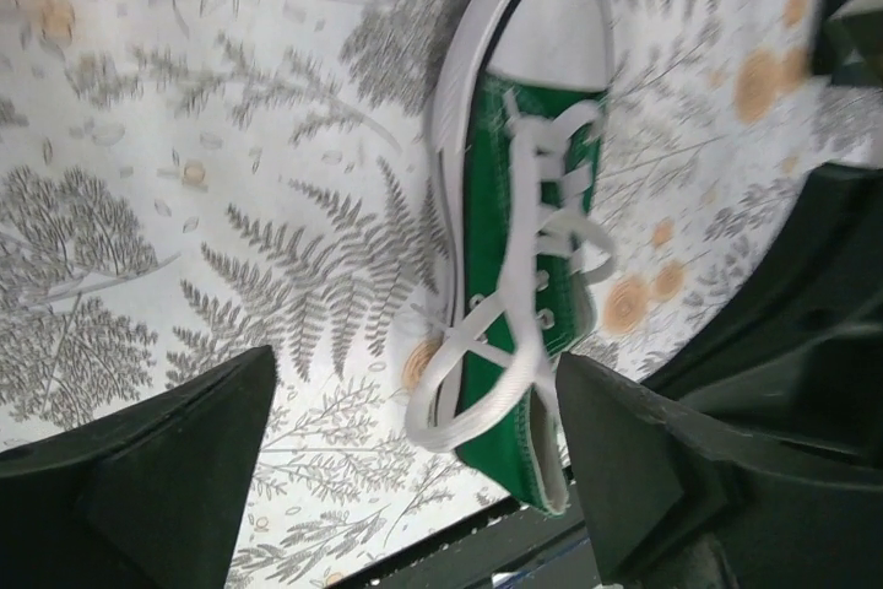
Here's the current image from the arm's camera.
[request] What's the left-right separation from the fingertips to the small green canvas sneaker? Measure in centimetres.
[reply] 4.5 centimeters right
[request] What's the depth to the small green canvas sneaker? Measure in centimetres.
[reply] about 22.1 centimeters
